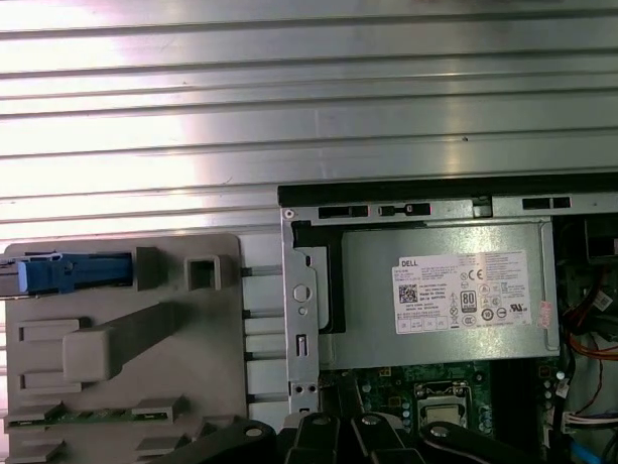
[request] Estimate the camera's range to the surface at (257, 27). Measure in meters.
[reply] 0.388
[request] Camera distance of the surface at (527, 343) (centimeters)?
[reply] 22.0
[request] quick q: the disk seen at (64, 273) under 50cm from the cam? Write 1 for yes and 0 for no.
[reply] 1
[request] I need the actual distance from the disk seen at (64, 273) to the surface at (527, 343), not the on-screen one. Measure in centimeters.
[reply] 27.6
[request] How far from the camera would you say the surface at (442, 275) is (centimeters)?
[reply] 22.1
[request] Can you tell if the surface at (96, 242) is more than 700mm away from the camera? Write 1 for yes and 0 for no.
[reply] 0
